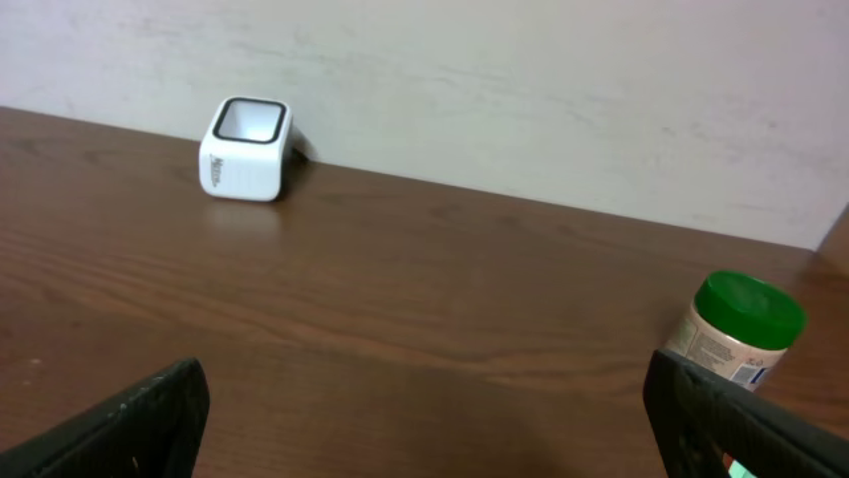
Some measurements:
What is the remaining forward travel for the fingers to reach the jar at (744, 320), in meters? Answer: 0.18 m
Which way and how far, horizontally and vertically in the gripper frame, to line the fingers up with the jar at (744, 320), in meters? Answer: right: 0.23 m and down: 0.11 m
